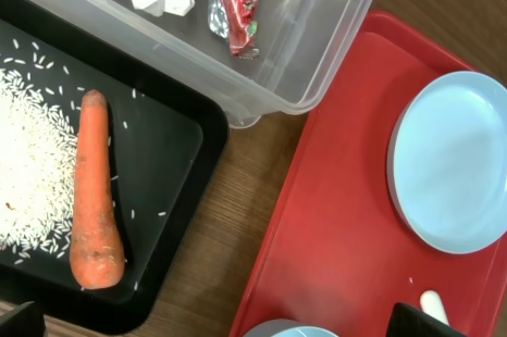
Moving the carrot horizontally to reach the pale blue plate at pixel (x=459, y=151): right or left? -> right
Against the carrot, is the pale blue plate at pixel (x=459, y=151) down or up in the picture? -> up
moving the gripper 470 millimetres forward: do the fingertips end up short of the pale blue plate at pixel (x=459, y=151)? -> Nope.
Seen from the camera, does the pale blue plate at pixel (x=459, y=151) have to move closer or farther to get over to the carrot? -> closer
